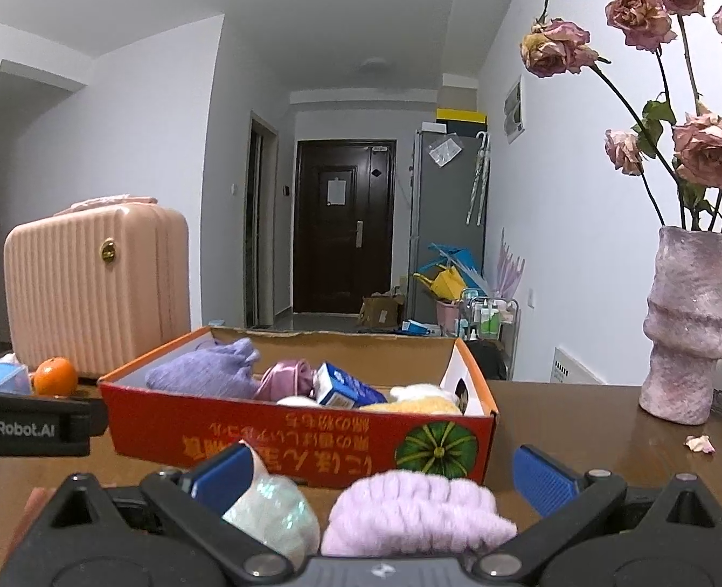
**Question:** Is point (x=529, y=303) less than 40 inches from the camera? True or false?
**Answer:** false

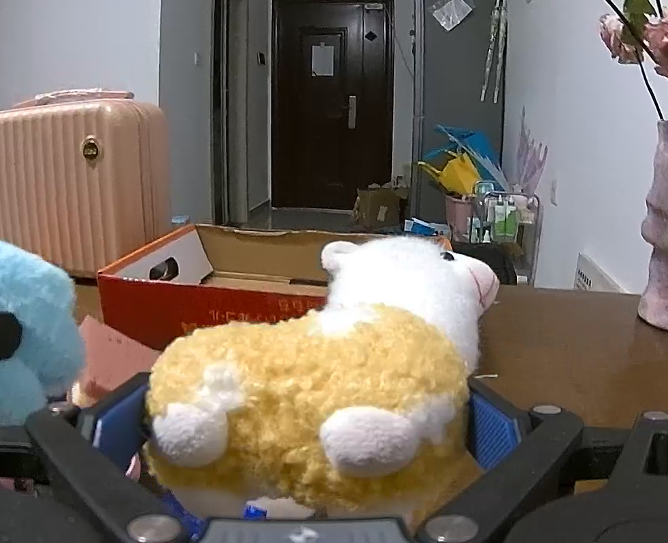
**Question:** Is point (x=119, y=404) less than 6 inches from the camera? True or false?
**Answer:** true

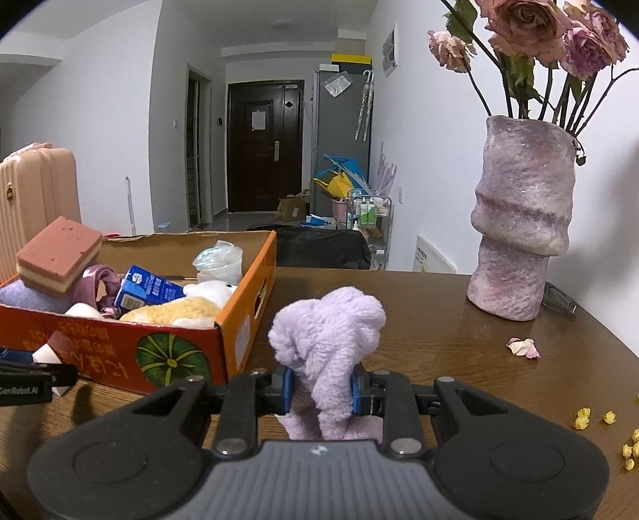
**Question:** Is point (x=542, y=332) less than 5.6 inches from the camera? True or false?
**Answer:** false

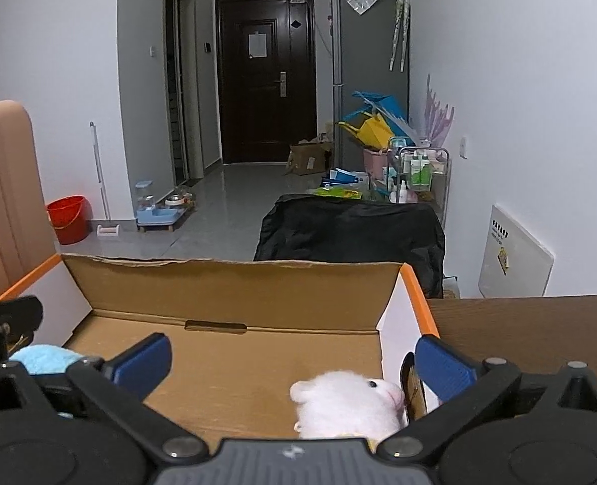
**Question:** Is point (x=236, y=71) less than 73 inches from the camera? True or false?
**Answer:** false

